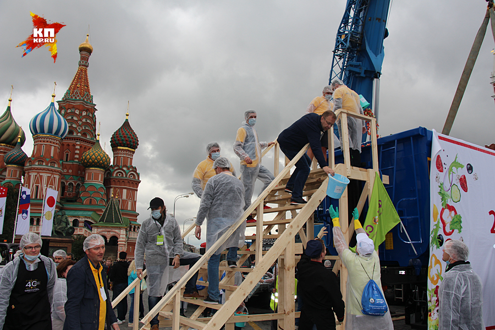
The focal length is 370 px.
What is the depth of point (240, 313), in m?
6.350
